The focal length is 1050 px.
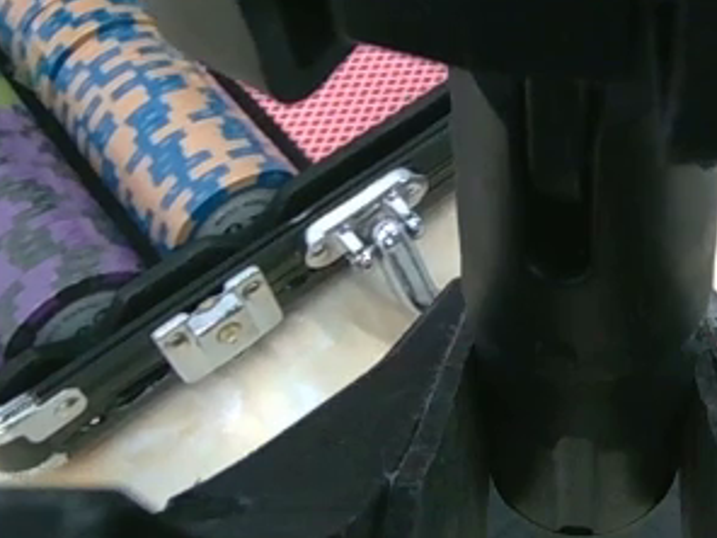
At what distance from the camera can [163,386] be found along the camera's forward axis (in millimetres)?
274

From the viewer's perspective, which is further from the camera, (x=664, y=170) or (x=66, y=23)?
(x=66, y=23)

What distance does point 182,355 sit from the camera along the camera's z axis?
263 millimetres

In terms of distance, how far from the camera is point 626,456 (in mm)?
120

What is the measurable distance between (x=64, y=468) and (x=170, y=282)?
0.195 feet

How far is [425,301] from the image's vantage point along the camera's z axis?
0.27m

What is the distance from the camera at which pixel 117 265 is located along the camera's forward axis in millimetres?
262

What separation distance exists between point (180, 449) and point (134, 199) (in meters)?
0.06

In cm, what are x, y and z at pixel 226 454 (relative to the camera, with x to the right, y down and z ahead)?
(-3.1, 4.6, 27.8)

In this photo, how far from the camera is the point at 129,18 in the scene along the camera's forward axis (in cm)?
30.2

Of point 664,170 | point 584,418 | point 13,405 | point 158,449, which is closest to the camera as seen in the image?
point 664,170

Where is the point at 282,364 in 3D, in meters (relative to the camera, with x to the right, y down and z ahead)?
(-0.018, 0.025, 0.288)

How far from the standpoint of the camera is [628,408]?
0.11m

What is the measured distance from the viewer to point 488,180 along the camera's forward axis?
0.09 m

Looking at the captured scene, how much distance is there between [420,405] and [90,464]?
0.654 feet

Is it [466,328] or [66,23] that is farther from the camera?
[66,23]

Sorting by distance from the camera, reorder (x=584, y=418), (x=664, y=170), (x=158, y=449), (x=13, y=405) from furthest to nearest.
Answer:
1. (x=158, y=449)
2. (x=13, y=405)
3. (x=584, y=418)
4. (x=664, y=170)

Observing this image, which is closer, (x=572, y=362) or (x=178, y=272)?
(x=572, y=362)

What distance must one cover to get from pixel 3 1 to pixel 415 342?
0.24 metres

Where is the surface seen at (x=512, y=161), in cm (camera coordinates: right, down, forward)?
(1.3, -0.9, 9.0)

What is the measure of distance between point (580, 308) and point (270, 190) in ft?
0.58

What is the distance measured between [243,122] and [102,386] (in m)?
0.07

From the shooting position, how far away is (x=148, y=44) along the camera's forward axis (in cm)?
29.4
